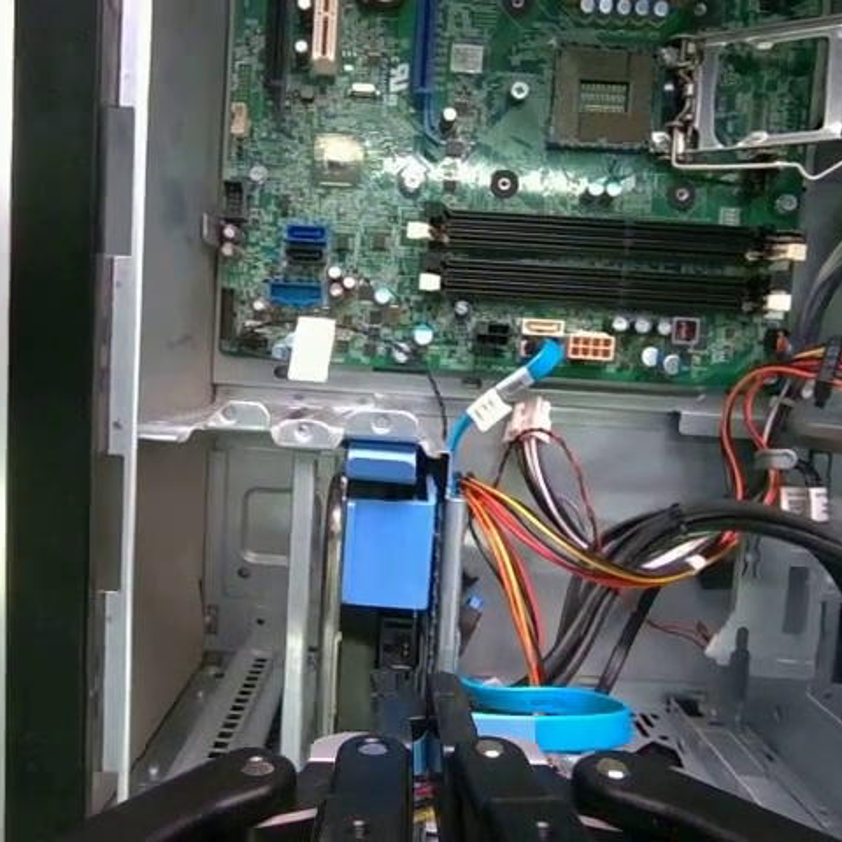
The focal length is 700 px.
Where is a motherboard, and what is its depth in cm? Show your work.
Location: (458, 179)
Edges: (223, 168), (801, 196)
Size in the image = sqrt((801 - 223)**2 + (196 - 168)**2) = 579 px
Real size ~ 24.3 cm
Distance = focal length * real size / size in the image = 700 * 24.3 / 579 = 29.4 cm
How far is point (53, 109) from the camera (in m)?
0.145
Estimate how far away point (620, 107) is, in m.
0.287
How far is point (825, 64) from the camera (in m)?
0.268
